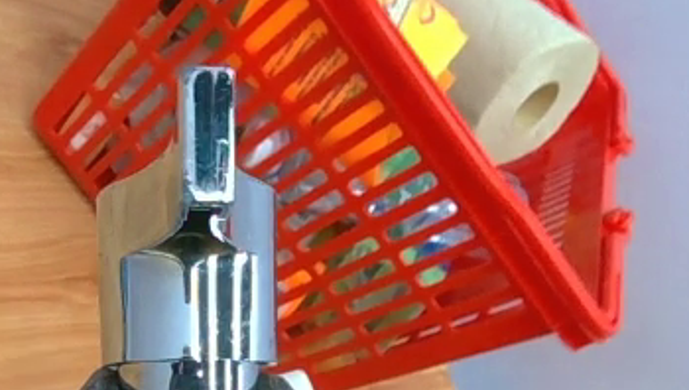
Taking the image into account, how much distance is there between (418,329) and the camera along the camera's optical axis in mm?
494

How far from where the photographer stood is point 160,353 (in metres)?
0.119

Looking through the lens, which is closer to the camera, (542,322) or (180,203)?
(180,203)

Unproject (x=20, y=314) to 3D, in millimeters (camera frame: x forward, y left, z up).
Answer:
(452, 181, -66)

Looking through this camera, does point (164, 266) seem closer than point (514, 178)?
Yes

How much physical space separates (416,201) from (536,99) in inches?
8.21

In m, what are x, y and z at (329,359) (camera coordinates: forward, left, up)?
(0.533, 0.010, -0.103)

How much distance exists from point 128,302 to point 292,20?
332 millimetres

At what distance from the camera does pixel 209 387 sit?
0.389 feet

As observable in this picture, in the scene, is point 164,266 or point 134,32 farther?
point 134,32

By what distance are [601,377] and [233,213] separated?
768 mm

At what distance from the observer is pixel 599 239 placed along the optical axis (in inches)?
21.42

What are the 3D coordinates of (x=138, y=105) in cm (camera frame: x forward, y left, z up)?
(49.1, 12.0, 5.2)

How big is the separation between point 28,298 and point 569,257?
0.326 meters

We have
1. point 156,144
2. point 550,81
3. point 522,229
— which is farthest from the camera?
point 550,81

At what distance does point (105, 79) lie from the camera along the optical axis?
0.500m

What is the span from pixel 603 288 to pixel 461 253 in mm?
90

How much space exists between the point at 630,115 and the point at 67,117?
535 millimetres

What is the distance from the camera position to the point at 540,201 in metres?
0.663

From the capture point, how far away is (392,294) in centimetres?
49.7

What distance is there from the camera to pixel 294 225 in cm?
49.2

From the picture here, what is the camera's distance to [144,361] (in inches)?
4.69

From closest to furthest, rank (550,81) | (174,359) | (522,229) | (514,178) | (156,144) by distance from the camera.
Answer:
(174,359)
(522,229)
(156,144)
(550,81)
(514,178)
